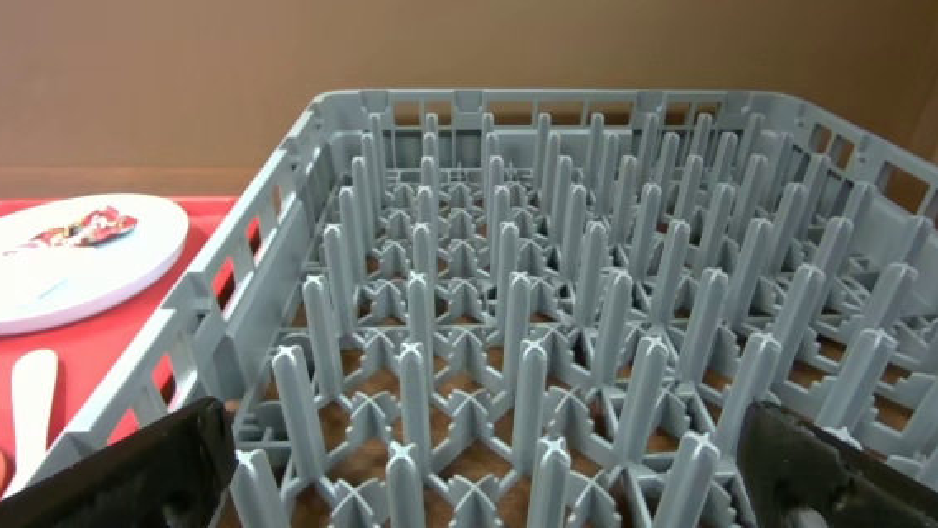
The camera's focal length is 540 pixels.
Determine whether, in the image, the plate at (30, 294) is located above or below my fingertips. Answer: Above.
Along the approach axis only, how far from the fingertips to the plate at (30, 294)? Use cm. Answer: Approximately 25.4 centimeters.
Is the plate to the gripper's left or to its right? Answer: Left.
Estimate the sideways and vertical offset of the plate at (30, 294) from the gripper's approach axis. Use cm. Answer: Left by 32.9 centimeters / down by 13.0 centimeters.
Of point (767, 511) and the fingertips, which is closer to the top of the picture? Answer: The fingertips.
